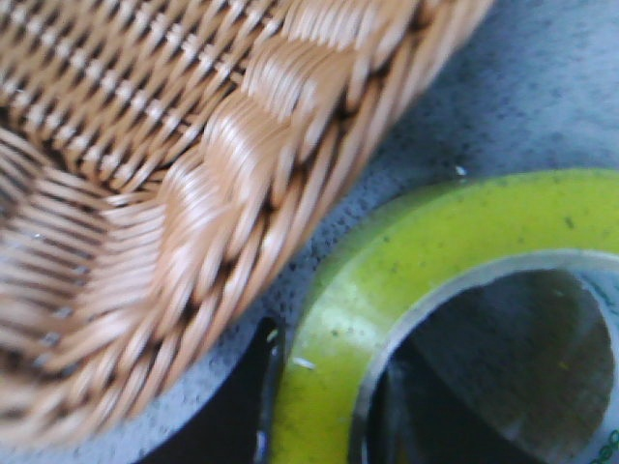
### depth of the roll at column 434, row 251
Depth: 86 mm.

### Camera-to-pixel column 281, row 294 range?
I'd estimate 149 mm.

### From the camera, how far is pixel column 155, row 386?
The camera is 83 mm from pixel column 155, row 386.

